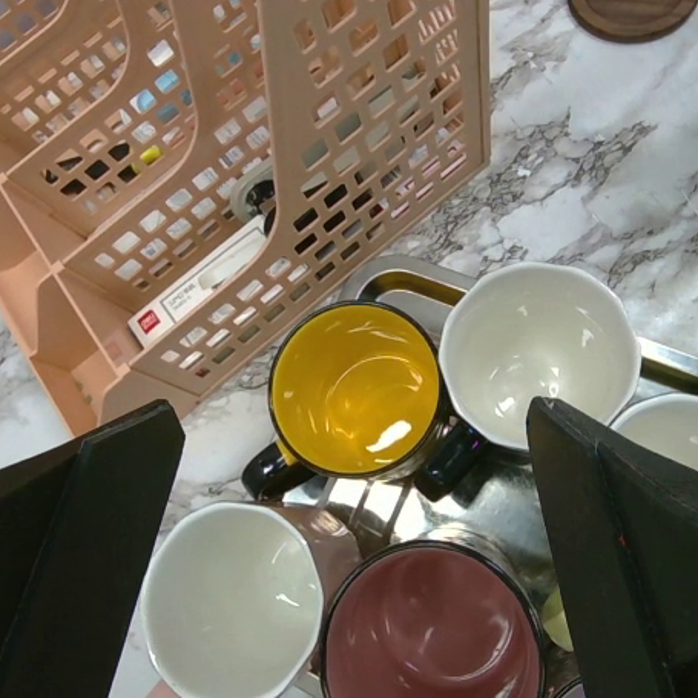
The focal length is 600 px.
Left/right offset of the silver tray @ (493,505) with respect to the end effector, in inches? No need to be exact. Probably 3 inches to the right.
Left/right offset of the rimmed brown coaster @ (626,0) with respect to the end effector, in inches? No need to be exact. Probably 7 inches to the right.
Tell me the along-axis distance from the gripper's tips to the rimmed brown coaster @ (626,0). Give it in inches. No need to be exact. Approx. 15 inches.
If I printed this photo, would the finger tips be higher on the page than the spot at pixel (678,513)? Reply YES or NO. YES.
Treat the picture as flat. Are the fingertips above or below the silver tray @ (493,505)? The fingertips appear above the silver tray @ (493,505) in the picture.
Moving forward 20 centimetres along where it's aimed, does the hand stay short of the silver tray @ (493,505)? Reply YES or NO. NO
